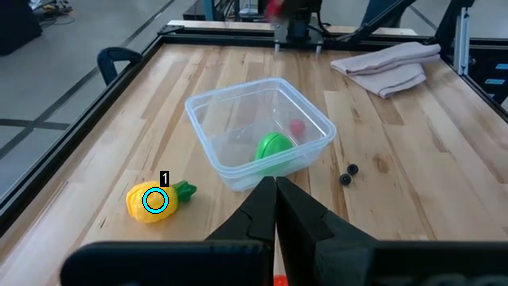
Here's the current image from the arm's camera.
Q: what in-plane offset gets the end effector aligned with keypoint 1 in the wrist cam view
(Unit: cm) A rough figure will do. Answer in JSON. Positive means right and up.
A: {"right_cm": -12, "up_cm": -10}
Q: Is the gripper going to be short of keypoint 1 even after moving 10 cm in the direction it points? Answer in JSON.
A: {"result": true}
